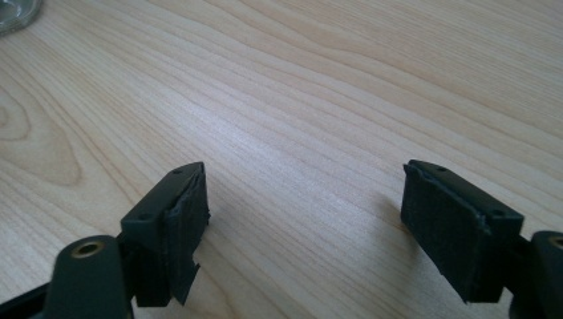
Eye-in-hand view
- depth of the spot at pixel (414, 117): 13.1 centimetres.
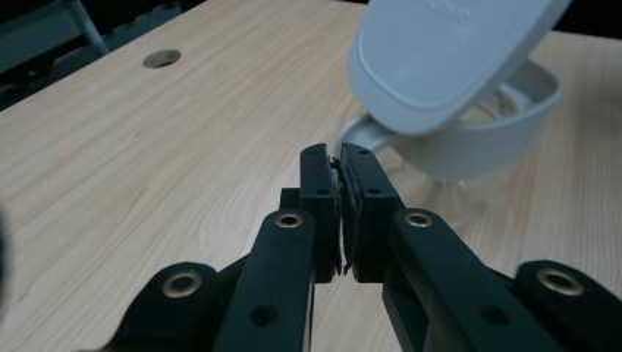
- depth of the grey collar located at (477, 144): 14.5 centimetres.
